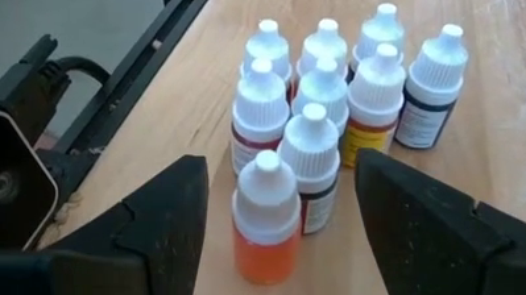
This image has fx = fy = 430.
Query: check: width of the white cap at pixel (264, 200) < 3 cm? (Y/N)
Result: Y
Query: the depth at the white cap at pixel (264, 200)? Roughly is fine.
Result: About 10 cm
